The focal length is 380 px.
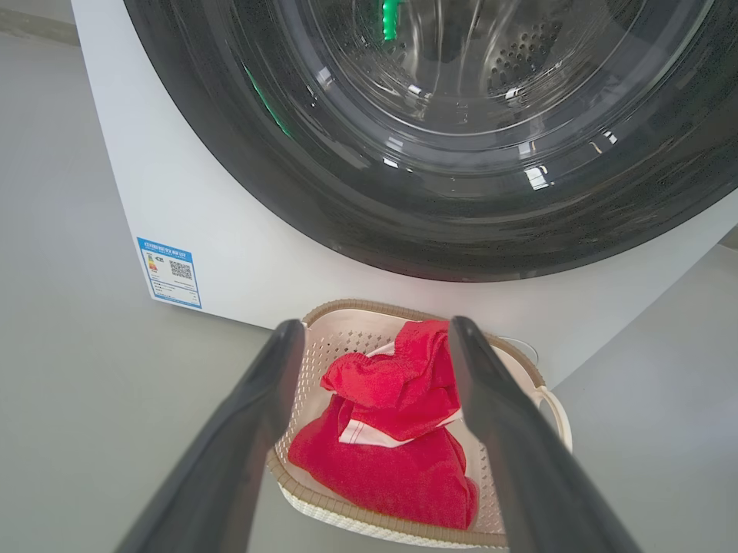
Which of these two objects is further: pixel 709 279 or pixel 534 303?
pixel 709 279

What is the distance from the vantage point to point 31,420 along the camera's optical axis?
0.427m

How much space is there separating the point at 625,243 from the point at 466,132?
161 millimetres

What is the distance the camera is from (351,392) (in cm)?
36.2

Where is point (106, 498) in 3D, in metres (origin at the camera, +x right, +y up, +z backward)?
(-0.274, -0.233, -0.391)

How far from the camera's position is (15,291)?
527 mm

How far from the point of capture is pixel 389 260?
0.356 metres

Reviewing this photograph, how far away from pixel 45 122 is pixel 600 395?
3.948 ft

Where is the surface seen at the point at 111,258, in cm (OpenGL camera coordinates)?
(-40.8, 2.8, -59.7)

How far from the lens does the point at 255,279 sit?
47.4 centimetres

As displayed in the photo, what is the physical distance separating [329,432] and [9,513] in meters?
0.328

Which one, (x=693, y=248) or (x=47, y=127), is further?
(x=47, y=127)

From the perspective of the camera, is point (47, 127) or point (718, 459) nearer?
point (718, 459)

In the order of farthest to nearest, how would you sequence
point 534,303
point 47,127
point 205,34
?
point 47,127
point 534,303
point 205,34

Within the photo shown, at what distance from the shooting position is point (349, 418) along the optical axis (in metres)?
0.419

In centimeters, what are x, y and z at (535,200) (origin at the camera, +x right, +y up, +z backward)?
(13.8, 6.3, -30.5)

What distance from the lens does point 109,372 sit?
481mm

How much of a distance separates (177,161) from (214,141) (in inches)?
3.48

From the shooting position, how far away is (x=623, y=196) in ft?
0.921

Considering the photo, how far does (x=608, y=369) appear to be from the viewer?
639 millimetres

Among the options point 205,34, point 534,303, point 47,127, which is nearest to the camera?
point 205,34

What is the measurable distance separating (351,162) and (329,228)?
64 millimetres

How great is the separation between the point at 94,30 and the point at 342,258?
0.964 feet
